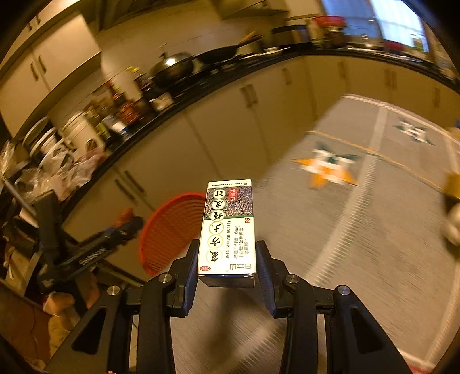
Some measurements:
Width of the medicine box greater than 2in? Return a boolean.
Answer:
false
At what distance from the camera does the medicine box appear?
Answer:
4in
